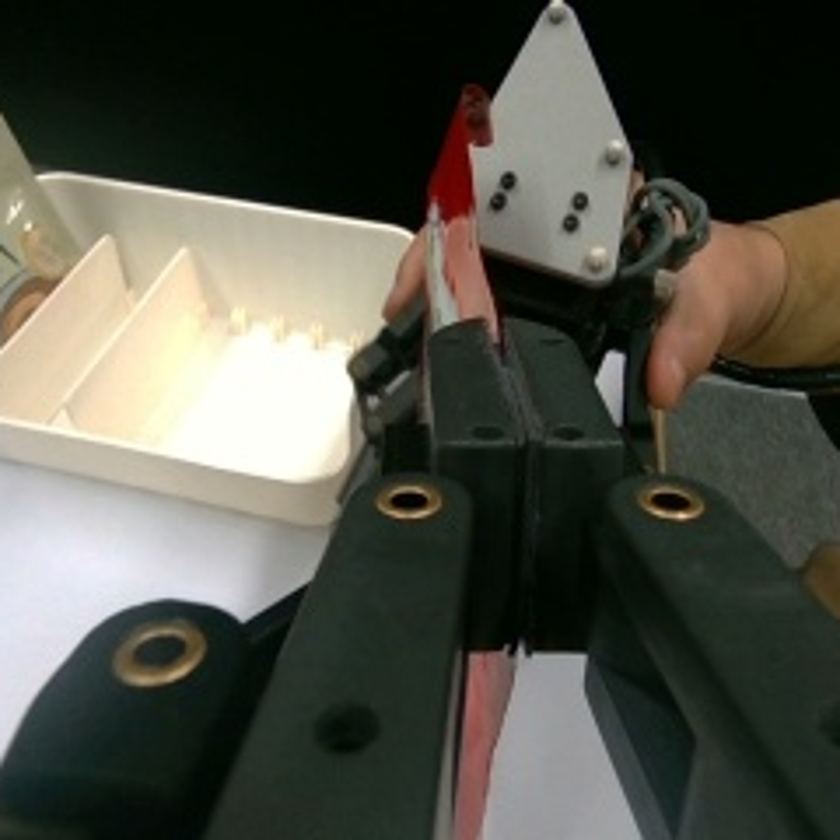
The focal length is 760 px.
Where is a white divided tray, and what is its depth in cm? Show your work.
Location: (162, 386)
Opposite edges: (130, 486), (194, 199)
Size in pixels = sqrt((194 - 130)^2 + (486 - 199)^2) = 294 px
Physical size ≈ 15.8 cm
Distance from the camera = focal length * physical size / size in pixels = 760 * 15.8 / 294 = 40.8 cm
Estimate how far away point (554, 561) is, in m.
0.088
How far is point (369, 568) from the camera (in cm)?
6.8
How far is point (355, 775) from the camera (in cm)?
4.8
